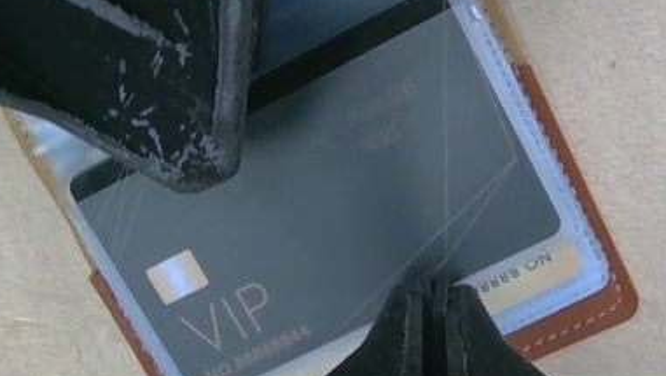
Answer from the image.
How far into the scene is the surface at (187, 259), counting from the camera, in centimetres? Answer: 16.2 cm
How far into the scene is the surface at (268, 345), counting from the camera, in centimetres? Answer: 16.3 cm
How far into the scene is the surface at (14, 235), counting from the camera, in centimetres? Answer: 18.1 cm
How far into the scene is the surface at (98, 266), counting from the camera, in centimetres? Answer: 16.7 cm
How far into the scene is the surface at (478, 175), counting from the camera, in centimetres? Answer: 14.6 cm
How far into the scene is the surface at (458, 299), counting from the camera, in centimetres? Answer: 12.0 cm
